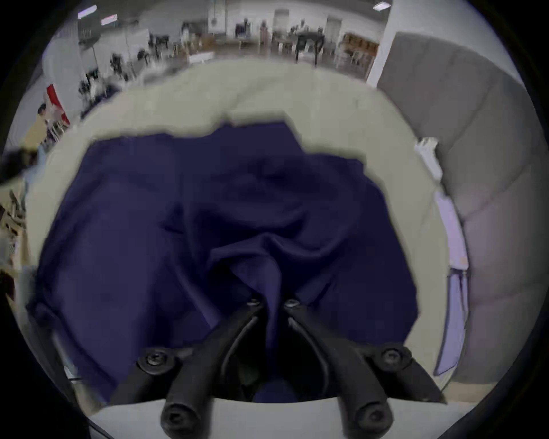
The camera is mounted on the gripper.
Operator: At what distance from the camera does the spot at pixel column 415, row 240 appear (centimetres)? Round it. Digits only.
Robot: 15
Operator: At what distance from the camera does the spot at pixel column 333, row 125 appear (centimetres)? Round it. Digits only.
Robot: 23
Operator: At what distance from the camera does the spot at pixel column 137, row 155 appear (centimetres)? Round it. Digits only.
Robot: 16
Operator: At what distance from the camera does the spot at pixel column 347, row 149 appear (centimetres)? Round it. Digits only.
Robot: 20
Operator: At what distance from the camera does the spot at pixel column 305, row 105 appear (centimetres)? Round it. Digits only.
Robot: 25
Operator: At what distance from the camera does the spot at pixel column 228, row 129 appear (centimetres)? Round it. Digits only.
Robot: 20
